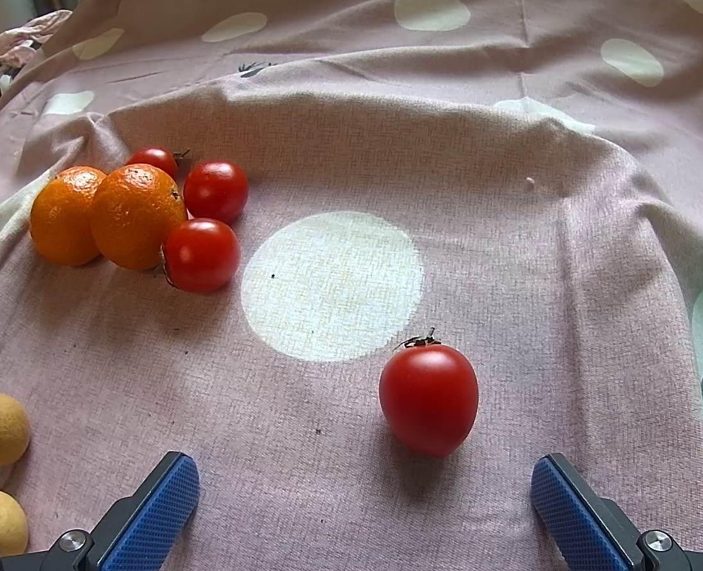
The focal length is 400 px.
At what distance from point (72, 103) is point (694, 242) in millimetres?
445

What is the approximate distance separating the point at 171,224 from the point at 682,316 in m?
0.179

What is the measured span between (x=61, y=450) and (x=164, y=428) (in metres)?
0.046

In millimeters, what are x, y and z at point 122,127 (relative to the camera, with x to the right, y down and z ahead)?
(-129, -94, 186)

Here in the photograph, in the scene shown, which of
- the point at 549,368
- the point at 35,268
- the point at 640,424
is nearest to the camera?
the point at 640,424

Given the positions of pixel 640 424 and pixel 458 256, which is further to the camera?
pixel 458 256

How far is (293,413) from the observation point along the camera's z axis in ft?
0.379

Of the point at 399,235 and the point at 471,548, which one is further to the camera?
the point at 399,235

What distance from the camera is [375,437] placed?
0.110 metres

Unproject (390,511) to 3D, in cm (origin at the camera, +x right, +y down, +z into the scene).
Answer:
(1.0, 6.1, 9.6)

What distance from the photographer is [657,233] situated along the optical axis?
12.1 centimetres

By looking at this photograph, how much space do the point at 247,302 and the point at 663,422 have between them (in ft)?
0.465

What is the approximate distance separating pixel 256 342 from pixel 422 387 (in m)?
0.061

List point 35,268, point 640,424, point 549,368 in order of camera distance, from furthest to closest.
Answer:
point 35,268 > point 549,368 > point 640,424

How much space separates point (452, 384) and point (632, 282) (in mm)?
77

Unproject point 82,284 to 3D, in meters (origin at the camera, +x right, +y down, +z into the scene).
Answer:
(-0.121, -0.005, 0.149)

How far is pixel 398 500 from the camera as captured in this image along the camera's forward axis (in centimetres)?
9.8

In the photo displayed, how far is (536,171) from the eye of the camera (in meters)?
0.158

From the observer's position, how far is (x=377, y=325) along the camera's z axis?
5.24 inches

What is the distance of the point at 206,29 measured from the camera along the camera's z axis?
1.123ft

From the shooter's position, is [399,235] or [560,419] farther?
[399,235]

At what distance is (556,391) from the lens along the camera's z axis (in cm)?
10.9

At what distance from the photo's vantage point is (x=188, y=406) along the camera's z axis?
0.385 ft
